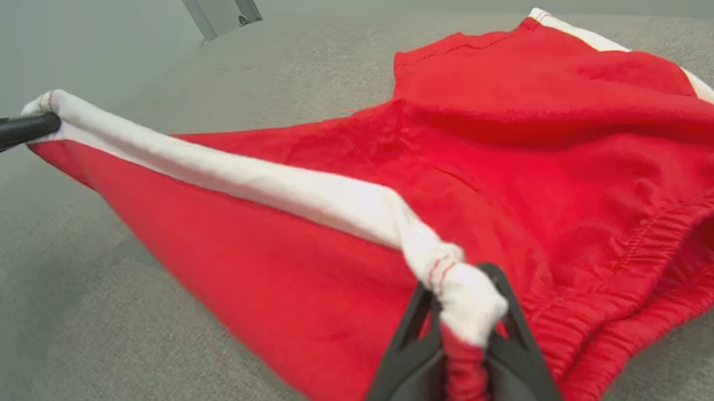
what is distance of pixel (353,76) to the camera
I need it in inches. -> That's 15.7 inches.
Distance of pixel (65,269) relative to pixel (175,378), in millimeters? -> I'd say 154 millimeters.
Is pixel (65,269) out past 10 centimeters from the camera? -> yes
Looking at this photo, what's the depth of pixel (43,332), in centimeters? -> Estimated at 30.8 centimeters.
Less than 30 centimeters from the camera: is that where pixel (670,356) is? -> yes
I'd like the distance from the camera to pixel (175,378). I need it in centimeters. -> Roughly 23.5 centimeters from the viewpoint.
